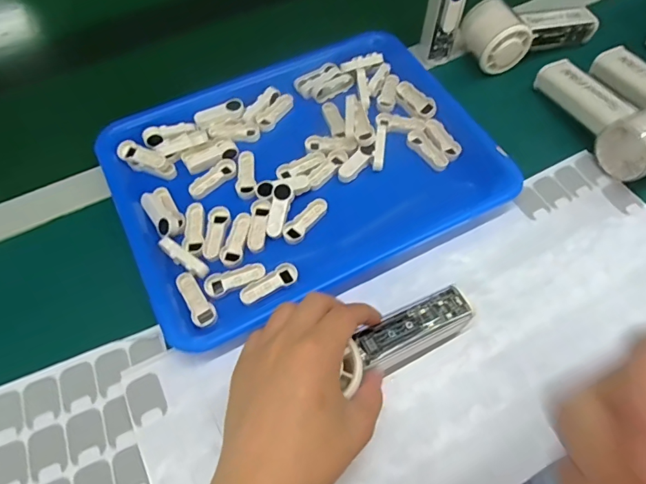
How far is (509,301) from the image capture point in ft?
1.183

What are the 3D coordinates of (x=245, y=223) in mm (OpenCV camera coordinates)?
(-69, -17, 392)

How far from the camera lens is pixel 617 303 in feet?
1.187

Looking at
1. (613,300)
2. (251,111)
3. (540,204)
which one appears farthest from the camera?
(251,111)

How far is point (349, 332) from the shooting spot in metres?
0.265

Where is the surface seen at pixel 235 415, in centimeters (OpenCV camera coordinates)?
(-4.9, 9.7, 24.5)

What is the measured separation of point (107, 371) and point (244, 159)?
219 mm

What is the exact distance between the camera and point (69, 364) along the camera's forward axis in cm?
33.8

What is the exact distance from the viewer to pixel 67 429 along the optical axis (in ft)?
1.031

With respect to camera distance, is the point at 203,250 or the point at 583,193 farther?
the point at 583,193

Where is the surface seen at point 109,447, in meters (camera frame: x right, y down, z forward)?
(-0.151, 0.146, 0.310)

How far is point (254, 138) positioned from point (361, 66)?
0.143m

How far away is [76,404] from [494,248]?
35.8cm

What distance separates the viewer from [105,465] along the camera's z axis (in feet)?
0.999

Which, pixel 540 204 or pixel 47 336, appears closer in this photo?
pixel 540 204

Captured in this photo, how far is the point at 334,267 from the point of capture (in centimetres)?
39.1

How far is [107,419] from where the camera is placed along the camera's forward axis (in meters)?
0.318

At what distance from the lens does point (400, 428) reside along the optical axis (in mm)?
318

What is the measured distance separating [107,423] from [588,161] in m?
0.480

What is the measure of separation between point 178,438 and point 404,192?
0.932ft

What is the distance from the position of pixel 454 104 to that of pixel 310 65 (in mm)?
162

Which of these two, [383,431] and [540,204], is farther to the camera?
[540,204]

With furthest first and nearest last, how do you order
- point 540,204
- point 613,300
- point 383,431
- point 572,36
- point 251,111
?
point 572,36 > point 251,111 > point 540,204 > point 613,300 > point 383,431
